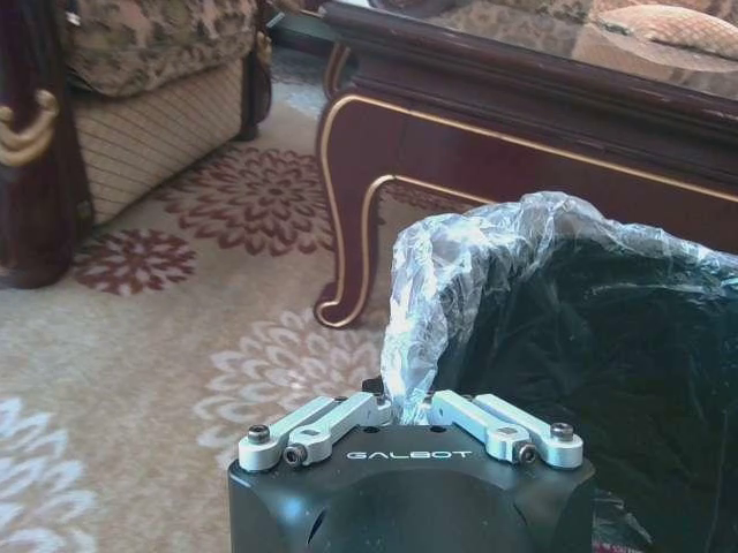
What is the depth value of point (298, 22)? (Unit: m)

2.449

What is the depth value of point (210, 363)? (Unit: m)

0.711

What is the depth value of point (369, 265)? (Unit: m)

0.742

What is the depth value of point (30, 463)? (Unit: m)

0.540

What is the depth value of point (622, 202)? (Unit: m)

0.580

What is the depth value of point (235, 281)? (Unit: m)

0.880

